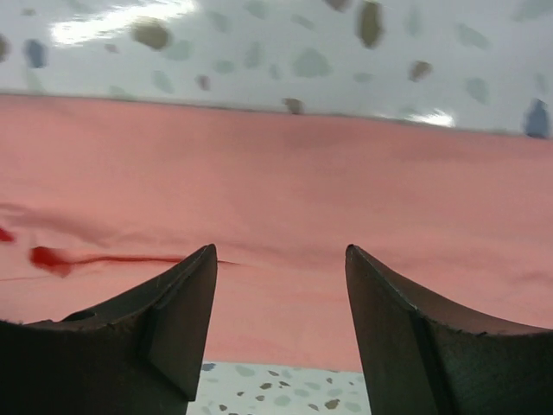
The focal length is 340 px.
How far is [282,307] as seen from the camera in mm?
271

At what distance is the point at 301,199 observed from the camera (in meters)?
0.218

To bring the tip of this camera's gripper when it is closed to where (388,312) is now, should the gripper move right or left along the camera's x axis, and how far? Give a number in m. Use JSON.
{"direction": "right", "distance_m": 0.029}

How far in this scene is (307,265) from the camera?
246 mm

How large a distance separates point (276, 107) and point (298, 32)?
0.130ft

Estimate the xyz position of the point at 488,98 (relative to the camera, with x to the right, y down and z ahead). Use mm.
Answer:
(107, -60, 175)

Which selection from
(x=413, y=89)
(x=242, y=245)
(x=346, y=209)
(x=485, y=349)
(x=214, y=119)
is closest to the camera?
(x=485, y=349)

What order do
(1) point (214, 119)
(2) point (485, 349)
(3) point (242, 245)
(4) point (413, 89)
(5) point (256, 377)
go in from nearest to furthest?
(2) point (485, 349) < (4) point (413, 89) < (1) point (214, 119) < (3) point (242, 245) < (5) point (256, 377)

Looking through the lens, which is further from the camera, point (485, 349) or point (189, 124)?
point (189, 124)

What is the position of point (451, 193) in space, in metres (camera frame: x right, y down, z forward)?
(0.102, -0.012, 0.205)

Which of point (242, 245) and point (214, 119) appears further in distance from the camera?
point (242, 245)

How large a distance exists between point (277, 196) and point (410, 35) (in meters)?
0.115

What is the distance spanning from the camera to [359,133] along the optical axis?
0.193 meters

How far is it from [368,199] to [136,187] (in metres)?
0.152

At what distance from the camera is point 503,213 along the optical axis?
20.8cm

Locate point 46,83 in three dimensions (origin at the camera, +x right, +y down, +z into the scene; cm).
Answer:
(-13.9, -7.6, 19.7)

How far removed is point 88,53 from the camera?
186mm

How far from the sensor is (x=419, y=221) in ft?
0.713

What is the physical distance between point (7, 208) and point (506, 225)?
0.347 m

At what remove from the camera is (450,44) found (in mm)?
165

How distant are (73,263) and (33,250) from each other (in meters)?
0.033

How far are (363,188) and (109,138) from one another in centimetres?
16.1

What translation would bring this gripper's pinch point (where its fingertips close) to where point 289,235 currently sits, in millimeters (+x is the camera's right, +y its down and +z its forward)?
(6, -2, 85)

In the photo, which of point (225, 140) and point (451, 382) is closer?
point (451, 382)

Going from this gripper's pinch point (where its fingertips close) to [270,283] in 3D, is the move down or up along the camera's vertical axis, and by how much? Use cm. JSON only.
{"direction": "down", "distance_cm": 3.5}

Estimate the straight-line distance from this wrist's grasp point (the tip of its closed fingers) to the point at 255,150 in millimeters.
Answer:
80

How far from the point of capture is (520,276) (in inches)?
9.06
